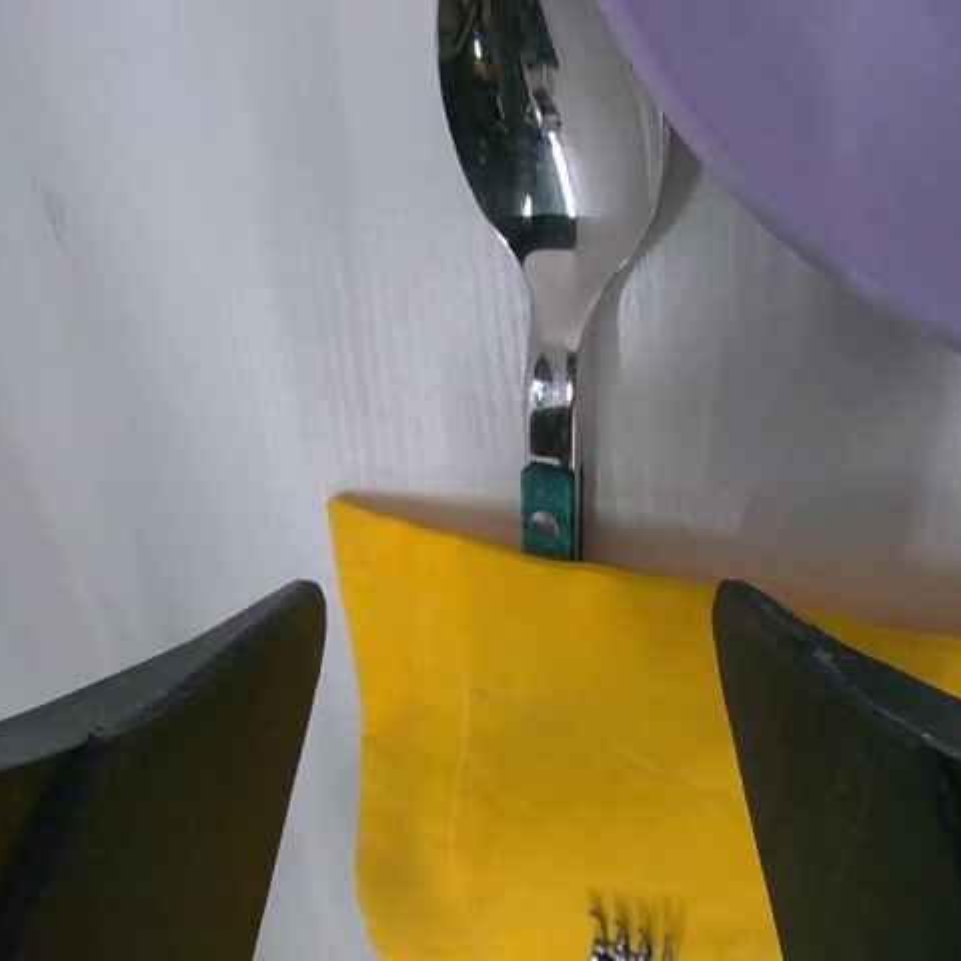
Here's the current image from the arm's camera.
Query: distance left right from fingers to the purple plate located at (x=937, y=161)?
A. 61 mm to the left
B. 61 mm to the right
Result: B
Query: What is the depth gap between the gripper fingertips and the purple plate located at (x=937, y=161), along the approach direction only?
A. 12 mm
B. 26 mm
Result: B
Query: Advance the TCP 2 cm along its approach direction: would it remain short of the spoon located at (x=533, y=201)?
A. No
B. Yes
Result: B
